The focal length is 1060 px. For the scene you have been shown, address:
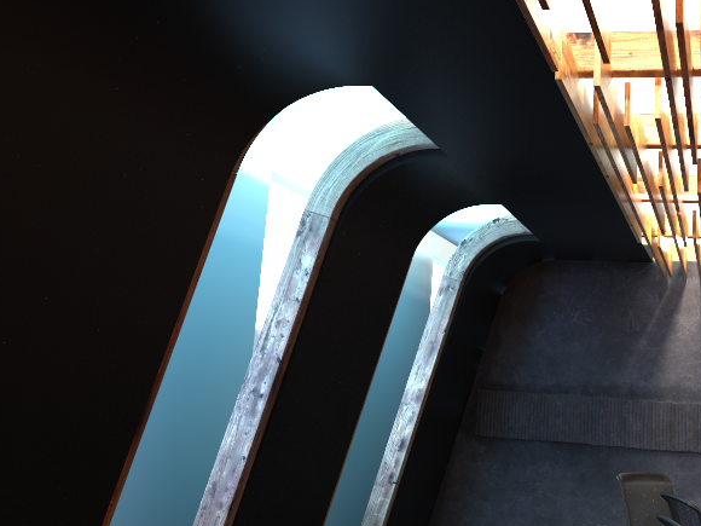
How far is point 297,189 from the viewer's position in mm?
9037

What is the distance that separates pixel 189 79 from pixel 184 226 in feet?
2.45

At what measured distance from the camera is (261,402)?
621cm

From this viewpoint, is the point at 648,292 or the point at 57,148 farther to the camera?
the point at 648,292

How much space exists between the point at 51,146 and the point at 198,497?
4217mm

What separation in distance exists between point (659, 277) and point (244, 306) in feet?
14.7

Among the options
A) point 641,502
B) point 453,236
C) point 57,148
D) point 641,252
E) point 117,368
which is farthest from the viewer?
point 453,236

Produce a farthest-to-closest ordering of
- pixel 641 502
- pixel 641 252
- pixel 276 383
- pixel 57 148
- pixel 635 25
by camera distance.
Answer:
pixel 641 252, pixel 641 502, pixel 276 383, pixel 635 25, pixel 57 148

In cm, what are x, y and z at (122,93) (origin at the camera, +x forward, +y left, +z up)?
(396, 84, 63)

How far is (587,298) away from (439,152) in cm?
487

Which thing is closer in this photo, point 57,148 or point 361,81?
point 57,148

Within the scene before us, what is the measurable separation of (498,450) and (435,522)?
94 cm

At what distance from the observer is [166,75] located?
13.4ft

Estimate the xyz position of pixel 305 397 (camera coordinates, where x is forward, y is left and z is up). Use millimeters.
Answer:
(6649, 267, -803)

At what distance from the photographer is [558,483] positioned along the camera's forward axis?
34.2 feet

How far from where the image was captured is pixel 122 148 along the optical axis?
4094 millimetres

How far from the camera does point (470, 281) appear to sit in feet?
31.1

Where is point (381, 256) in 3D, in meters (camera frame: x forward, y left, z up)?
(7.14, -0.21, 0.04)

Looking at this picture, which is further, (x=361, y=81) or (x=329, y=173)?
(x=329, y=173)

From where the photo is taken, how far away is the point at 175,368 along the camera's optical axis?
705 cm

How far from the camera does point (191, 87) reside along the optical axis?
168 inches

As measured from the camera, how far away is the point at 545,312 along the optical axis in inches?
420

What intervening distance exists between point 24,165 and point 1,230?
227 millimetres
